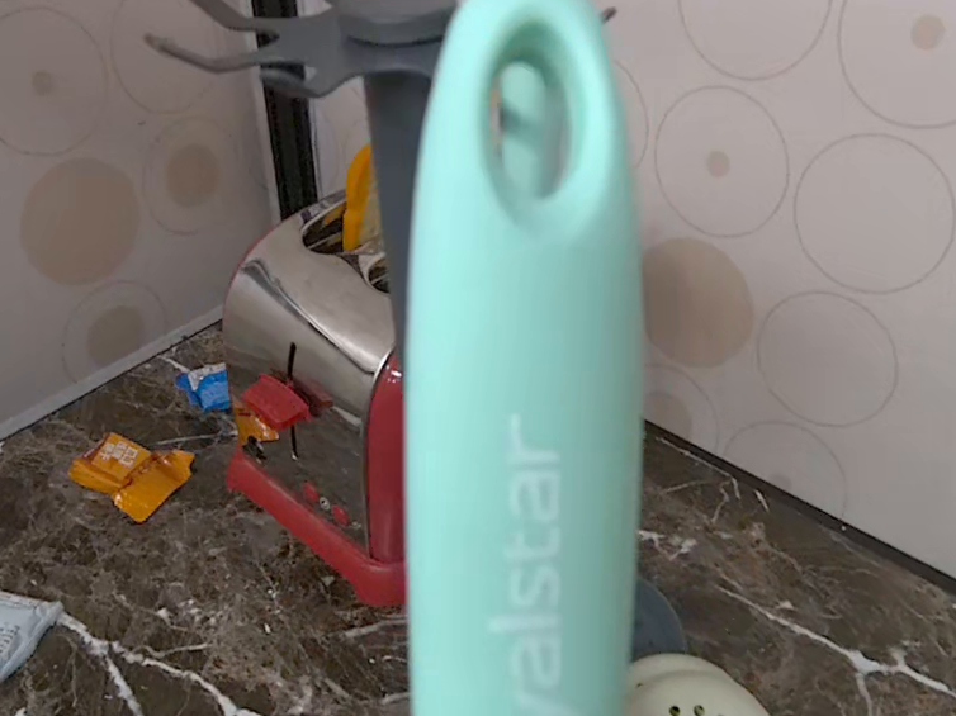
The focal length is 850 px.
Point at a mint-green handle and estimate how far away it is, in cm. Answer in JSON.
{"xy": [526, 230], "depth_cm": 7.0}
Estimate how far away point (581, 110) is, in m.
0.07
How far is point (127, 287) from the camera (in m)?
0.79
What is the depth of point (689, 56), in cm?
59.0
